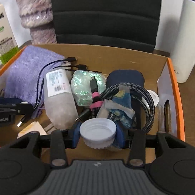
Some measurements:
The width across the larger white lid at [98, 132] works out to 1.3 in.
The camera sees the larger white lid at [98, 132] at a depth of 4.5 in.
